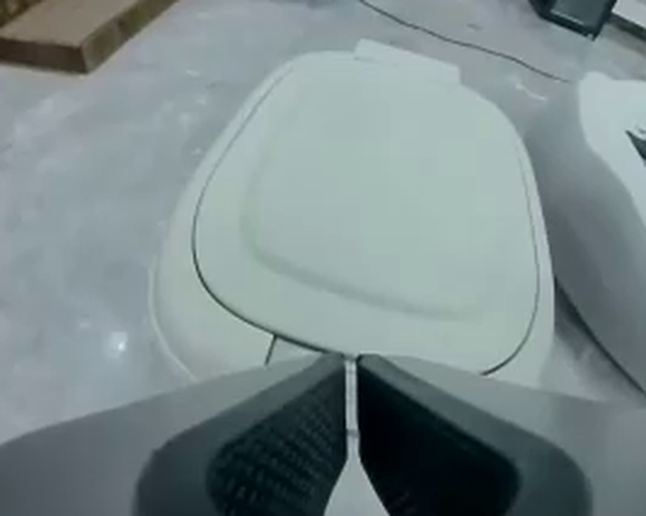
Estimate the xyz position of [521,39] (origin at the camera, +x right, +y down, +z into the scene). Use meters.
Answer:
(0.912, -0.974, 1.328)

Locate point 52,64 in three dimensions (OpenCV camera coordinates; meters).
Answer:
(-0.752, -0.483, 0.785)

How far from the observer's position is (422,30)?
120.1 cm

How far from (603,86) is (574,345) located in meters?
0.630

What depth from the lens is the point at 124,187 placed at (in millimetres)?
665

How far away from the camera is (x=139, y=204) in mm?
651

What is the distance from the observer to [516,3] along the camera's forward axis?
1.626 m

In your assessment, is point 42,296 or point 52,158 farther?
point 52,158

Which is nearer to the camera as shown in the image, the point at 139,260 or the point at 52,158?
the point at 139,260

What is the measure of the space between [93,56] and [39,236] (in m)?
0.542

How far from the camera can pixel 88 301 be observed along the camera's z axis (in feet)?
1.802

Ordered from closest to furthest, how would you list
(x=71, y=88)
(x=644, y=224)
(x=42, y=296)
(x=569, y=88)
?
(x=644, y=224) < (x=42, y=296) < (x=569, y=88) < (x=71, y=88)

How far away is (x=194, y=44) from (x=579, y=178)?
1054mm

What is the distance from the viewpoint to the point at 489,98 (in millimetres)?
1005

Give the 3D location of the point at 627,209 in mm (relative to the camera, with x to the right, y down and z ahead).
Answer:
(478, -56, 462)

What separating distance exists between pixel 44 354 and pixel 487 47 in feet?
5.350

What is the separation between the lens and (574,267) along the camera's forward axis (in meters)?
0.564

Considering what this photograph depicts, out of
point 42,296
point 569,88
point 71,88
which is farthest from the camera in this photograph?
point 71,88

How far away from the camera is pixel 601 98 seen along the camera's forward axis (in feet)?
2.062

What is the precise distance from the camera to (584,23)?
4.855ft

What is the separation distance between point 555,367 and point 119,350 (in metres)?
0.701

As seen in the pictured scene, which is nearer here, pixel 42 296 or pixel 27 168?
pixel 42 296

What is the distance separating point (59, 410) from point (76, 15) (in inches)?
39.66
